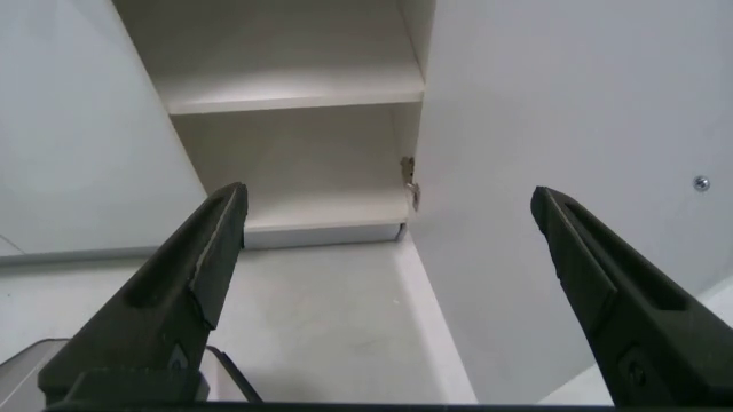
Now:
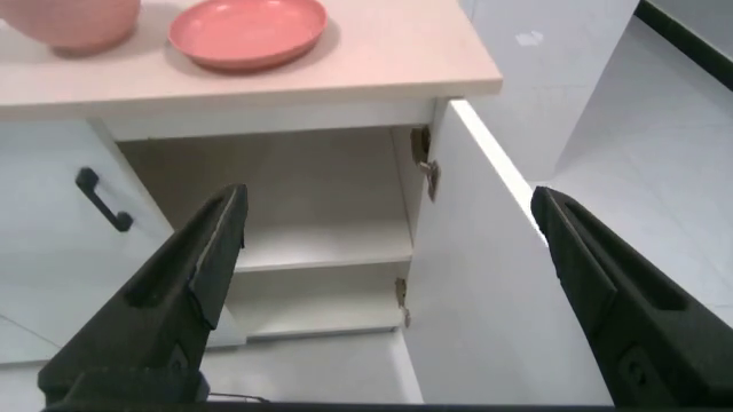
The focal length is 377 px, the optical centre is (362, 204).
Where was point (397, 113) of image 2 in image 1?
out of view
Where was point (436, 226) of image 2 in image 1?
out of view
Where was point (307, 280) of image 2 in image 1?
[301, 177]
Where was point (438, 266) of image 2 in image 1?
[464, 53]
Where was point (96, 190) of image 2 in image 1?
out of view
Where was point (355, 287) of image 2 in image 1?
[357, 183]
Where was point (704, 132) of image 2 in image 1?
out of view
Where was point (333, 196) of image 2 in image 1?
[332, 45]
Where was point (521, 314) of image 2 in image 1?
out of view
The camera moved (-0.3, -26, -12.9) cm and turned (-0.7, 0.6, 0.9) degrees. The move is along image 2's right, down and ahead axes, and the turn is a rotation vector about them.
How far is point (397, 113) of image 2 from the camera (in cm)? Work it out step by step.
Match in image 1: out of view, so can't triangulate
Depth ≈ 41.7 cm
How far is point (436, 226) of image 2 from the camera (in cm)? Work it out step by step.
Match in image 1: out of view, so can't triangulate
Depth ≈ 50.9 cm
